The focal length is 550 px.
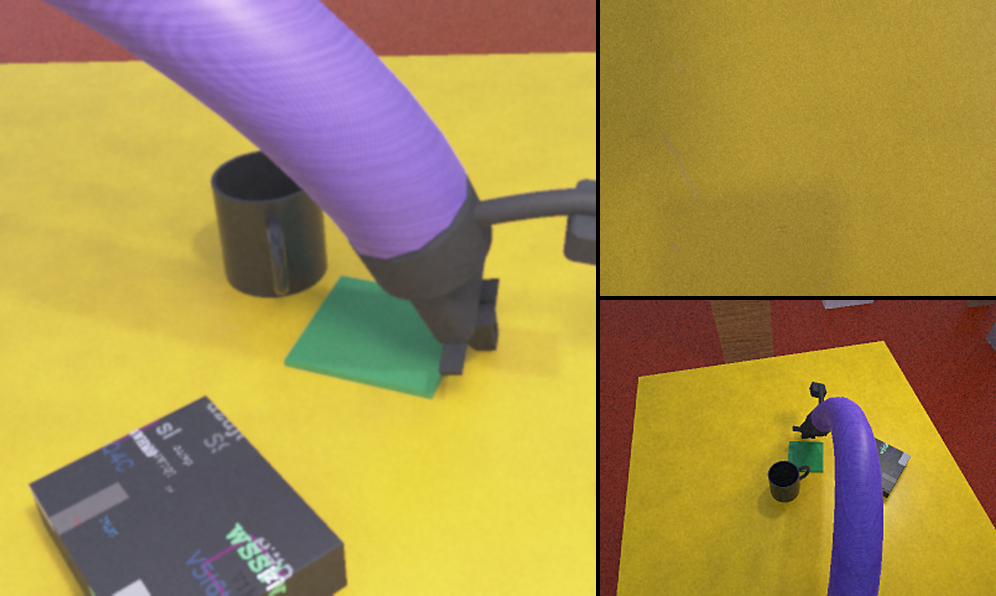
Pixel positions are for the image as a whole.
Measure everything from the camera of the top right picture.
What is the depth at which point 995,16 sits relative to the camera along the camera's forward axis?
0.11 m

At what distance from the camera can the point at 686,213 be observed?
0.410 ft

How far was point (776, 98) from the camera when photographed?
11.8 centimetres

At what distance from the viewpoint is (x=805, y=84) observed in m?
0.12
